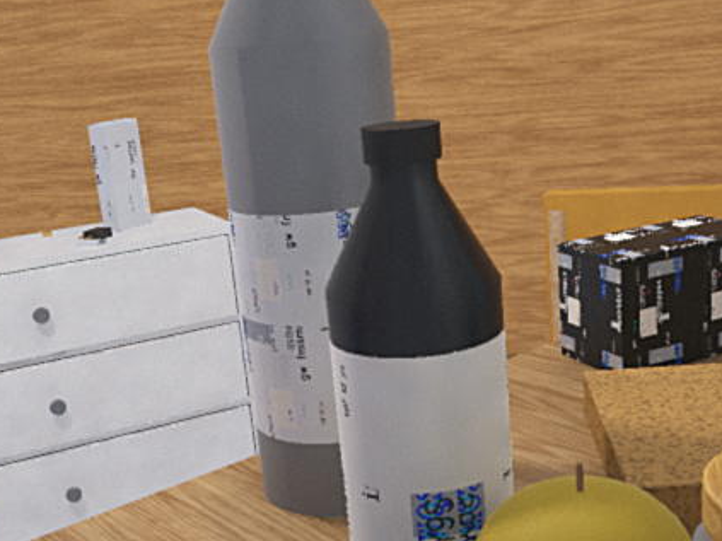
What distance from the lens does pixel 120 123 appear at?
6.235 feet

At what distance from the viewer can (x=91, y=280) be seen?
177.0 cm

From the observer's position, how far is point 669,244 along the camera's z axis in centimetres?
68.6

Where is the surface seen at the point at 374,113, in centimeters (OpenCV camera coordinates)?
(0.6, -7.3, 49.6)

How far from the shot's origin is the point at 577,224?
1723 millimetres

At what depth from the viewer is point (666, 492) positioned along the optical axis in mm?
471

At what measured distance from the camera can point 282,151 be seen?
0.486m

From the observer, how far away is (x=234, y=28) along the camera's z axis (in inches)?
19.15

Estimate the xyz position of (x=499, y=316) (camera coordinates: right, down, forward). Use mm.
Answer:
(53, 18, 402)

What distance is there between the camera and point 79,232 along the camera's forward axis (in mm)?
1938

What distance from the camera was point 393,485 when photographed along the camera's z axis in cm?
40.0
